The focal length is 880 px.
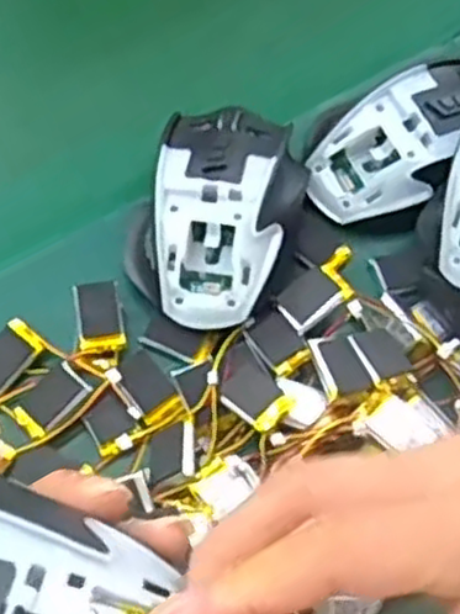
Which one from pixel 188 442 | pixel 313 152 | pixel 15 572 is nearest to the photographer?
pixel 15 572

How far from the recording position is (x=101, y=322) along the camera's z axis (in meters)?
0.388

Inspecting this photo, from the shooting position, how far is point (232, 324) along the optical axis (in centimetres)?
38.8

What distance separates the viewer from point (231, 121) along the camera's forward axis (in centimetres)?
41.5

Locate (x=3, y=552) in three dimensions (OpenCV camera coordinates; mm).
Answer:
(-56, 61, 218)

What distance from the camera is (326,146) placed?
0.434m

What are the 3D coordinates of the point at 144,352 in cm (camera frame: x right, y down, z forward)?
(-3.8, 2.0, 39.3)

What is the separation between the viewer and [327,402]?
0.378 metres

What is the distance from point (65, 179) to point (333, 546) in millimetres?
327

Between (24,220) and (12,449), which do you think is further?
(24,220)

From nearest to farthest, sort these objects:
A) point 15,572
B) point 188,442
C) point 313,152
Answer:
point 15,572, point 188,442, point 313,152

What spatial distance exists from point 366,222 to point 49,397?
17.2 cm

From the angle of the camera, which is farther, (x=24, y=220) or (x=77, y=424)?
(x=24, y=220)

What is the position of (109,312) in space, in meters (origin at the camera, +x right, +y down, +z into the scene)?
(-0.054, 0.002, 0.390)

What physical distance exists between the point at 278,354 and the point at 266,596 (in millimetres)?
193

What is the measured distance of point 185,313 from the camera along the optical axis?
0.388m

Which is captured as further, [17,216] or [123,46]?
[123,46]

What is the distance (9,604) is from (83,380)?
0.568 ft

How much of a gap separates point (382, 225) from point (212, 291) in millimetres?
93

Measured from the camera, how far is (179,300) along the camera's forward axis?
389mm

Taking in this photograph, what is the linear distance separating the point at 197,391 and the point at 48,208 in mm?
158

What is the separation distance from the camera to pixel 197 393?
381mm

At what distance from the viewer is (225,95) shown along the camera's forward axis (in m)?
0.522
